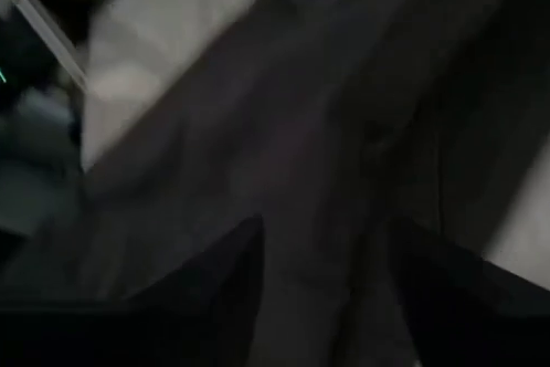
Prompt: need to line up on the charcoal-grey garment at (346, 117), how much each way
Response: right by 0.9 in, up by 0.4 in

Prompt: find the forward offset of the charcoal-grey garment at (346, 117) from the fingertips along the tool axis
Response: 4.3 in

